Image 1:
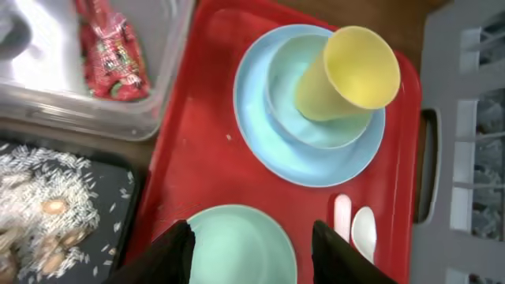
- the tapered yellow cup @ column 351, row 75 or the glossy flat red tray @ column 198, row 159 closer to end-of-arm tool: glossy flat red tray
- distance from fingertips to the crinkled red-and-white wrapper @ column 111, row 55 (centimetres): 23.2
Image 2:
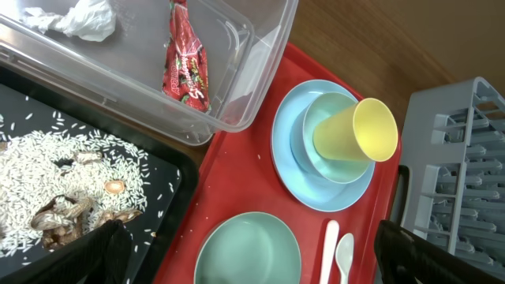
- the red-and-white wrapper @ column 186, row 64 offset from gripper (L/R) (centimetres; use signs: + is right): -7.7
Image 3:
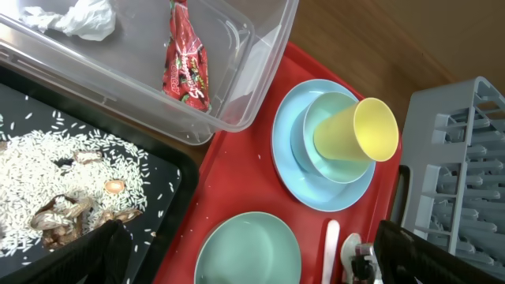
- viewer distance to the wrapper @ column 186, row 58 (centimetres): 29.5
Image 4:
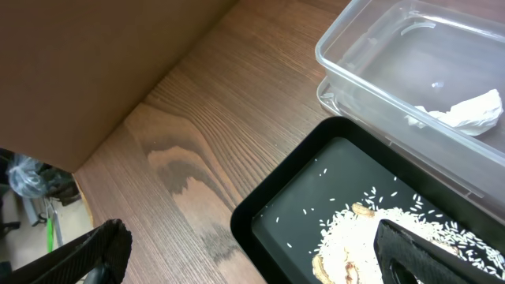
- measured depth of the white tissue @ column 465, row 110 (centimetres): 25.2
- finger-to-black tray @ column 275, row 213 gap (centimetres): 23.3
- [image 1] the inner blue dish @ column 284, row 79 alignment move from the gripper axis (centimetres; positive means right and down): (3.5, -1.0)
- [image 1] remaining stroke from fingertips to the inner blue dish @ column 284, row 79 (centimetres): 21.6
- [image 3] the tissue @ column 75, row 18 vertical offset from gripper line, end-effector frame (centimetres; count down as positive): -7.2
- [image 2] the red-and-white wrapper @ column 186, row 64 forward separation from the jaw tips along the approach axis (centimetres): 23.5
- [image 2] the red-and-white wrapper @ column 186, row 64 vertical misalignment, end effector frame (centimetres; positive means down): -2.4
